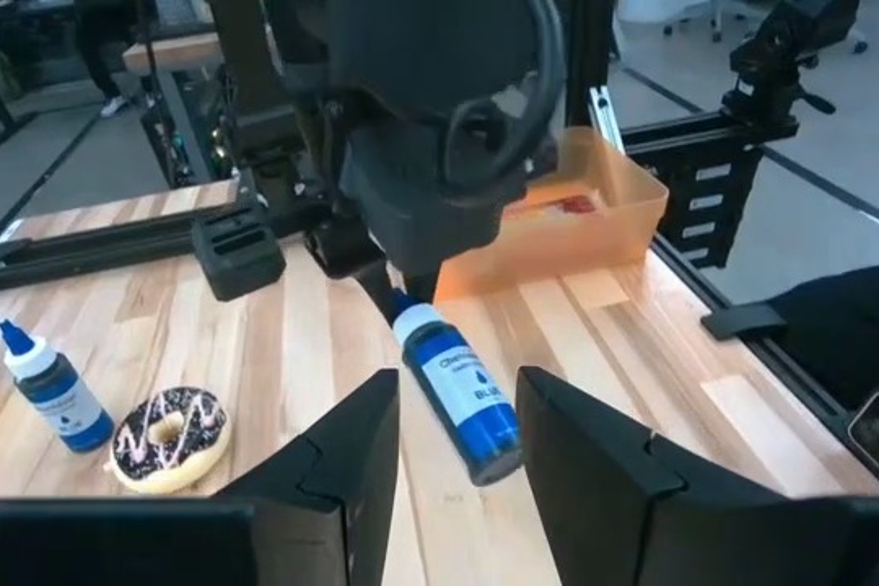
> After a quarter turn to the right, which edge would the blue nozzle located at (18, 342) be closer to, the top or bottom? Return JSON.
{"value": "top"}
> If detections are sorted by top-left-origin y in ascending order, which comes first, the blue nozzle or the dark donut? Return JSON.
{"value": "the blue nozzle"}
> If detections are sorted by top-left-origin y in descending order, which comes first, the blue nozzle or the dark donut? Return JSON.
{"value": "the dark donut"}
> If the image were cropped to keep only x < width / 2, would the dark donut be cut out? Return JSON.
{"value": "no"}
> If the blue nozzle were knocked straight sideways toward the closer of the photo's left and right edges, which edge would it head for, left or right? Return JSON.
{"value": "left"}
